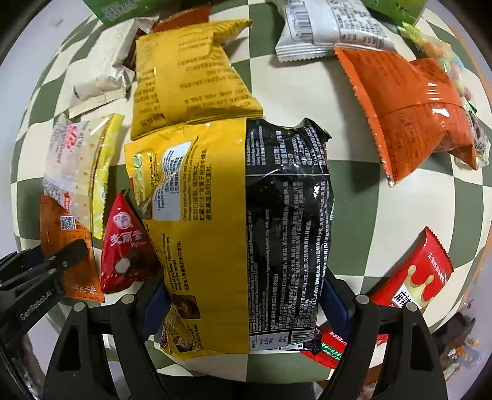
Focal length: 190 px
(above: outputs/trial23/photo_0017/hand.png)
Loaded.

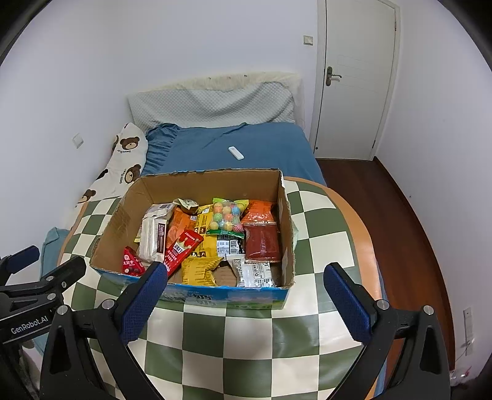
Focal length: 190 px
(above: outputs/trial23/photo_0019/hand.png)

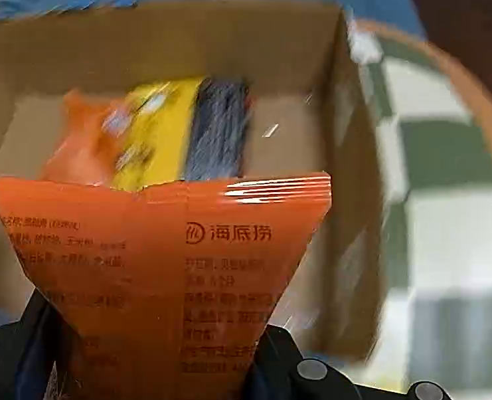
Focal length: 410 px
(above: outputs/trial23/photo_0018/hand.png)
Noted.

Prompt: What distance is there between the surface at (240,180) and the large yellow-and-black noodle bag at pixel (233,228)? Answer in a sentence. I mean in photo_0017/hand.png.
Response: My estimate is 1.8cm.

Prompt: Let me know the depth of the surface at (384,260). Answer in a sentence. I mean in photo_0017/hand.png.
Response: Its depth is about 9.0cm.

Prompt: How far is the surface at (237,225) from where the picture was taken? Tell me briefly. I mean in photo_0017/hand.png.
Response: 7.0cm or so.

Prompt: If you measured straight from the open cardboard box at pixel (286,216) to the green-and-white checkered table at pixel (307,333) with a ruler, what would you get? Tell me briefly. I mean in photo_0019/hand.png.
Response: approx 20.6cm

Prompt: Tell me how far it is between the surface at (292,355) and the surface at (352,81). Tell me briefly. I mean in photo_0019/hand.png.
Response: Around 202.0cm, point to point.

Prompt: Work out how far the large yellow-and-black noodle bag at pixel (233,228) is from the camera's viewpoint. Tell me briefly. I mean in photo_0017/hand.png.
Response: Maybe 7.1cm.

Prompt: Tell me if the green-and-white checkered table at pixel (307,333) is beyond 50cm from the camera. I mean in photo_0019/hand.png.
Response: Nope

